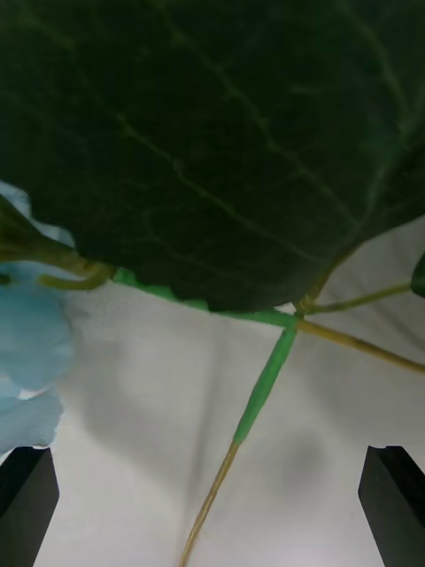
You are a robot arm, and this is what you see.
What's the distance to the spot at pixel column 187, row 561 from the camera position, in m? about 0.143 meters
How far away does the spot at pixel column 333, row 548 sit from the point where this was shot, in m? about 0.143 meters
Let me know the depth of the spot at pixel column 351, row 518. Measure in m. about 0.140 meters
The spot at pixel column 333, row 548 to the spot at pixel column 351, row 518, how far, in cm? about 1.6 centimeters
